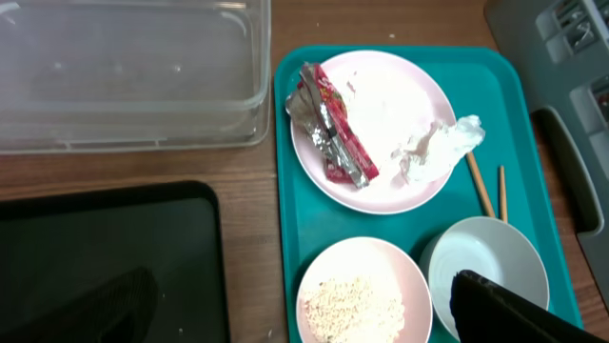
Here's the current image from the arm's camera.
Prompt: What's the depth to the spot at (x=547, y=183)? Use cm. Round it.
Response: 37 cm

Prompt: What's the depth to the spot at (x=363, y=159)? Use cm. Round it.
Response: 30 cm

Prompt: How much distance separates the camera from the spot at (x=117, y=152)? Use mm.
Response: 312 mm

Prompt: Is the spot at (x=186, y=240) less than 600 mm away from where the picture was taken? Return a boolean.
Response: True

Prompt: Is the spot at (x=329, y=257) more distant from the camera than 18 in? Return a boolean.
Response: False

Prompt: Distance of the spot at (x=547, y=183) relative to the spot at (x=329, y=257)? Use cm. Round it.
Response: 29 cm

